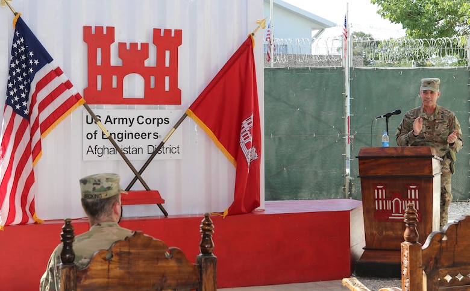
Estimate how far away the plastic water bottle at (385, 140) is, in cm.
613.3
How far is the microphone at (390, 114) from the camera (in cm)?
597.3
